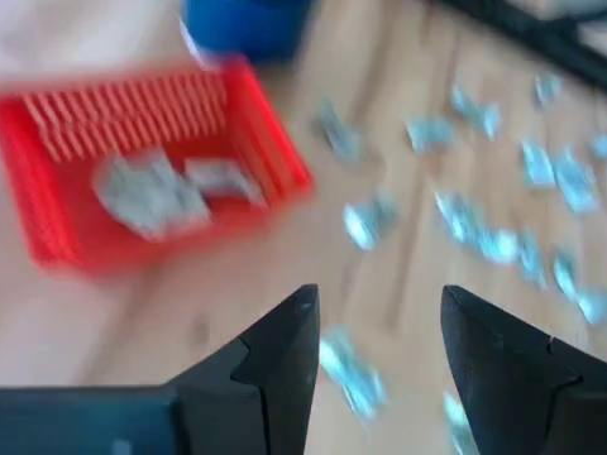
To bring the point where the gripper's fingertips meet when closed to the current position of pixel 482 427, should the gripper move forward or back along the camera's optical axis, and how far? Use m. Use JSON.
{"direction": "back", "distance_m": 0.030}

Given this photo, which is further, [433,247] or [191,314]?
[433,247]

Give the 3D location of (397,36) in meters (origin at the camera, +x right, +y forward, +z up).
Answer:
(0.106, 0.452, 0.215)

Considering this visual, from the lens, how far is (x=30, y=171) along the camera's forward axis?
246mm

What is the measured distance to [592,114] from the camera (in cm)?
49.3

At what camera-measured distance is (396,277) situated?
310mm

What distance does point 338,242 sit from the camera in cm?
31.2

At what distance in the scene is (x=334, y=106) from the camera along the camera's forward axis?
14.77 inches

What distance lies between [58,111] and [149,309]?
12.9cm

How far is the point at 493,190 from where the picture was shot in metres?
0.38

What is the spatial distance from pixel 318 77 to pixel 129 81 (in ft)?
0.59

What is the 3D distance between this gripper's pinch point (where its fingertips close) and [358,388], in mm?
174

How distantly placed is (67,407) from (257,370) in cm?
3.0

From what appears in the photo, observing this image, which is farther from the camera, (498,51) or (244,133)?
(498,51)

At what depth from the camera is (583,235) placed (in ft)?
1.27

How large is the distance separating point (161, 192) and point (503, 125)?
0.36 metres

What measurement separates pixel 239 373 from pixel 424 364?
0.830ft

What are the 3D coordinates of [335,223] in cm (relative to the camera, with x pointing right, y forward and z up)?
(2.6, 31.9, 0.3)

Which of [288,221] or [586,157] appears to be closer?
[288,221]

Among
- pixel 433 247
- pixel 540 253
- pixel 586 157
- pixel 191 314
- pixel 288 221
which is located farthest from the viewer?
pixel 586 157

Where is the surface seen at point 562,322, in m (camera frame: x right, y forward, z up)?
(0.223, 0.330, -0.083)

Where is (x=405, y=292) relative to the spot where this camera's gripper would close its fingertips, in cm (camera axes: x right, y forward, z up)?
(5.7, 19.9, -3.0)

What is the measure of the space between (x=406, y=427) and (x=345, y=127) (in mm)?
248

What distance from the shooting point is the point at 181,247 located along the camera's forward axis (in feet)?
0.87

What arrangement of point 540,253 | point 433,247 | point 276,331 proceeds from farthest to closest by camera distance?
point 540,253 > point 433,247 > point 276,331

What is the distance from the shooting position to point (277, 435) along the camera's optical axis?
0.07 meters

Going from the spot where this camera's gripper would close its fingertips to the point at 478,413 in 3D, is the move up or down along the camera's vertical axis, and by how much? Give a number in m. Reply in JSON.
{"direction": "down", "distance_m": 0.018}
